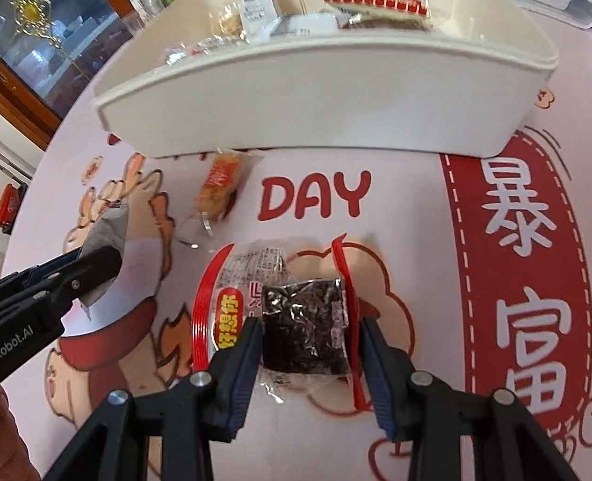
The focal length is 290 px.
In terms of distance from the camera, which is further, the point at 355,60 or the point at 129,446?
the point at 355,60

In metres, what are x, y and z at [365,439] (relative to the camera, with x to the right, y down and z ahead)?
(0.034, 0.098, 0.114)

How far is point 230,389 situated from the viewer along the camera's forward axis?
7.4cm

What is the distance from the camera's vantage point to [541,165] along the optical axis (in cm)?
13.8

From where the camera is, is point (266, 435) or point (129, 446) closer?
point (129, 446)

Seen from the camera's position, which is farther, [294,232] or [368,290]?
[294,232]

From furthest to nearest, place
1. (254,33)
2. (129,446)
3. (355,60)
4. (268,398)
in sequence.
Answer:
(254,33) > (268,398) > (355,60) > (129,446)

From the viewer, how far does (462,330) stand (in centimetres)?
12.1

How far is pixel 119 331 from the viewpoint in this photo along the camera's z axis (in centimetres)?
17.5

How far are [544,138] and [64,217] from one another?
0.479m

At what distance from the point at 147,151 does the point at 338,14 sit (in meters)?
0.187

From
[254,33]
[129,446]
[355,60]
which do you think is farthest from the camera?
[254,33]

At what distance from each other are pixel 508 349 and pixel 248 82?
195mm

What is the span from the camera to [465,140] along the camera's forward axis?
140mm

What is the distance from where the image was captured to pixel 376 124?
0.486 feet

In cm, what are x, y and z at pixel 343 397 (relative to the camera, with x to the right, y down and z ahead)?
(2.3, 7.8, 12.5)

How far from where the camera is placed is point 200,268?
175 mm

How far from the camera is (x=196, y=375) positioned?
78 millimetres

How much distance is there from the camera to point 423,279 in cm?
13.7

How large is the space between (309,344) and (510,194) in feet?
0.487

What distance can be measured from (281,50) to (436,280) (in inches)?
5.35

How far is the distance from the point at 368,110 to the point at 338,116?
0.058ft

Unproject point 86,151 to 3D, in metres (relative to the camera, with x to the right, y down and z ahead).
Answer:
(-0.286, -0.123, 0.299)
